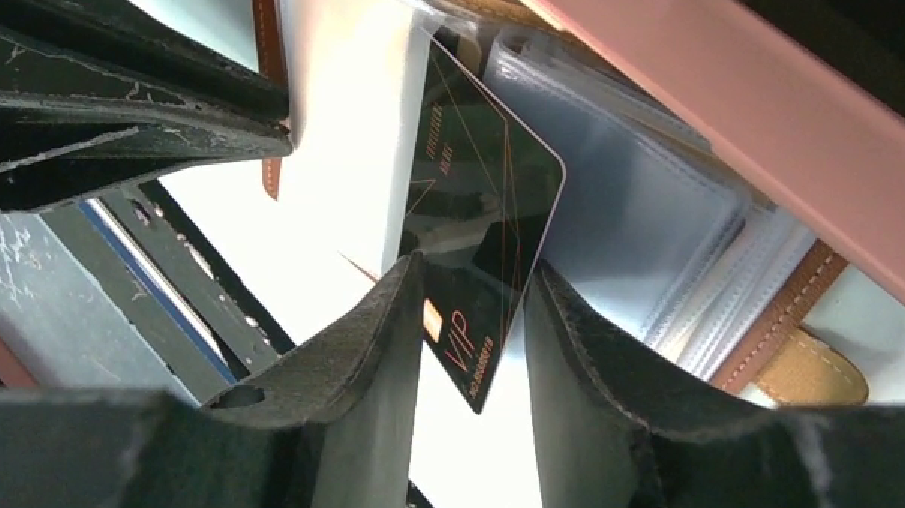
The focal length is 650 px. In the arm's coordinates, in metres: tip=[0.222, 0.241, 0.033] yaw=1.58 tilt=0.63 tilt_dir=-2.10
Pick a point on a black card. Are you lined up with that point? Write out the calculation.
Black card: at (486, 180)
Spot straight below the gripper: (474, 266)
Offset right in the image ≈ 0.000 m
Offset up in the image ≈ 0.022 m
Image right, in the arm's axes = (cos(yaw), sin(yaw)) = (cos(1.58), sin(1.58)) = (-0.009, 1.000)
Image up, in the arm's axes = (-sin(yaw), cos(yaw)) = (-1.000, -0.009)
Move = offset right × image right + offset up × image up = 0.000 × (-0.009, 1.000) + 0.022 × (-1.000, -0.009) = (-0.022, 0.000) m
New position = tip + move = (0.222, 0.241) + (-0.022, 0.000) = (0.200, 0.241) m
Distance to move = √((-0.022)² + 0.000²) = 0.022 m
Lined up (within 0.02 m)? 0.022 ≥ 0.02, so no
